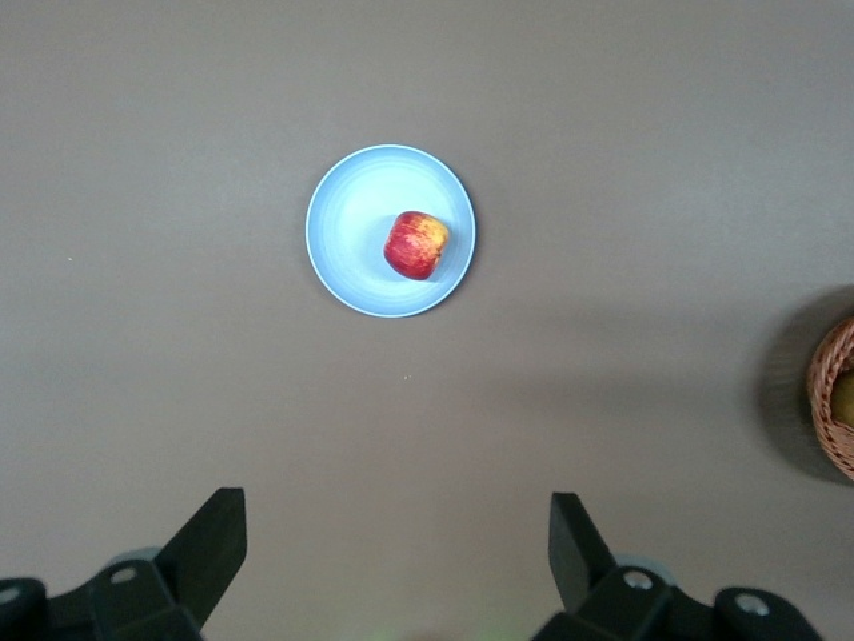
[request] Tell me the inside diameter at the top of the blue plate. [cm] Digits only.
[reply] 18.6
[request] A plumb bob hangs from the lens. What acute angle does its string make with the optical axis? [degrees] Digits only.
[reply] 9
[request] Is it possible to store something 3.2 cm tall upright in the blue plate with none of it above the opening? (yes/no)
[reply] no
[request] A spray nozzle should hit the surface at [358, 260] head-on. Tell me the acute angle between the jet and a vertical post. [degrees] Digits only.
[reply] 5
